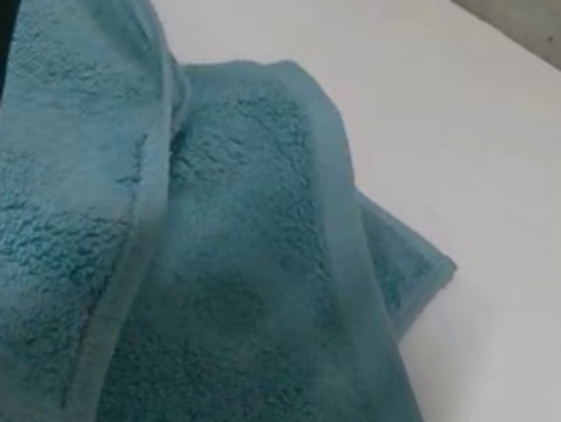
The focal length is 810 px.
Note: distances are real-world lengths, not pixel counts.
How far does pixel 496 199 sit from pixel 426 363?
0.159 m

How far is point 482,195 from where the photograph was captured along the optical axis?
0.425m

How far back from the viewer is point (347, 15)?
566 mm

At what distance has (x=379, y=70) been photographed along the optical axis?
0.513 meters

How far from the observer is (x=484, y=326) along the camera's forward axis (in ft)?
1.088

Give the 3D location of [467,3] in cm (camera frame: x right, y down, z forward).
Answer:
(16.4, -18.1, 69.9)

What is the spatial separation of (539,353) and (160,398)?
173mm

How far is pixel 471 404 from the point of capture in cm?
29.3

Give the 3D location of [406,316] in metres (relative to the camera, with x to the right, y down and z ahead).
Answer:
(0.049, 0.041, 0.312)

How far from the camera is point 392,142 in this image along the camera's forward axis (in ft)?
1.437

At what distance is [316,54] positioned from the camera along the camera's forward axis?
1.615 ft

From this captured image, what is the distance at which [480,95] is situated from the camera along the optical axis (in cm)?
55.2

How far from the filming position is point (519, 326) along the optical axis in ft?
1.126

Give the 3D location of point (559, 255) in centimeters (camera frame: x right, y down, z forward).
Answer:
(14.7, 2.3, 41.2)
